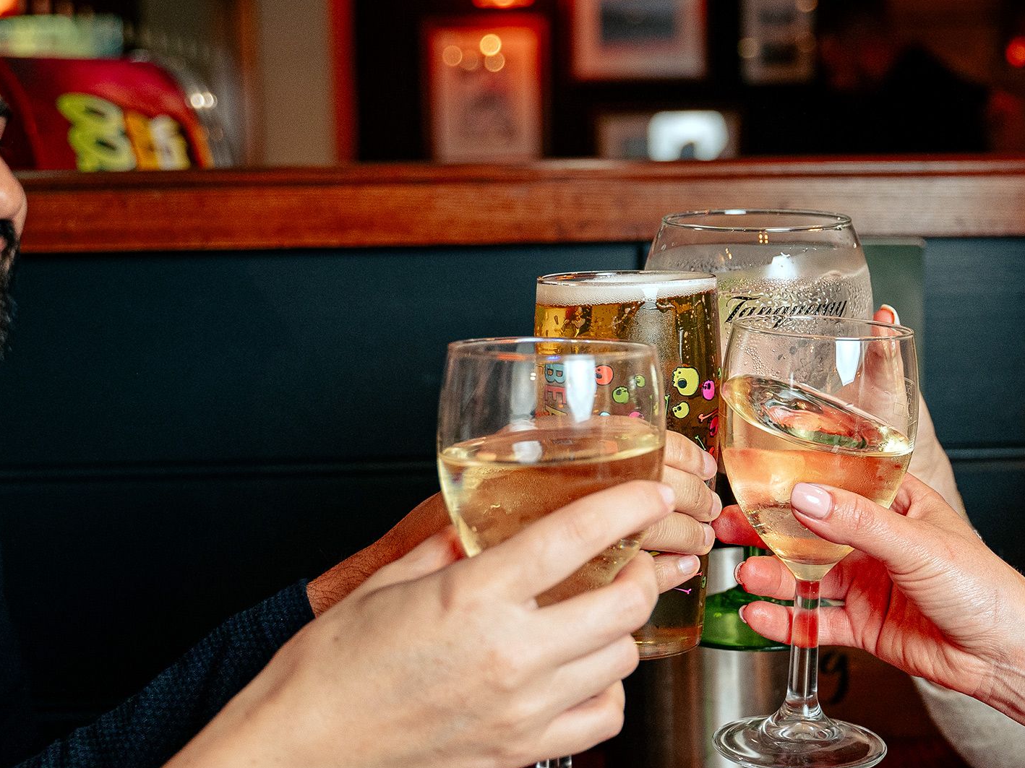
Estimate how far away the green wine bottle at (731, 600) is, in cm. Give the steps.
Opposite edges: (740, 546), (740, 651)
Physical size ≈ 7.2 cm
Apparent size = 651 - 546 = 105 px
Focal length ≈ 1440 px
Distance from the camera = focal length * physical size / apparent size = 1440 * 7.2 / 105 = 98.7 cm
